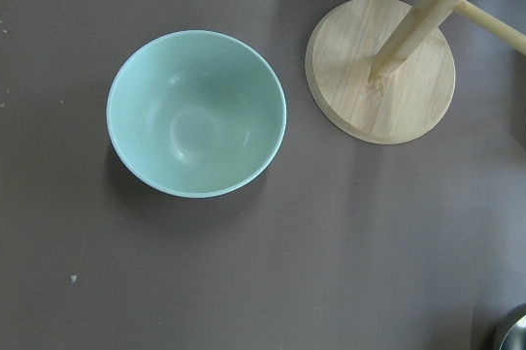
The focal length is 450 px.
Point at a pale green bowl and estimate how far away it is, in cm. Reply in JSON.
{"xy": [197, 112], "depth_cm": 38.8}
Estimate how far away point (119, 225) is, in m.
0.37
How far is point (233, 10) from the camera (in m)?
0.43
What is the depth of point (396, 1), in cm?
45.0
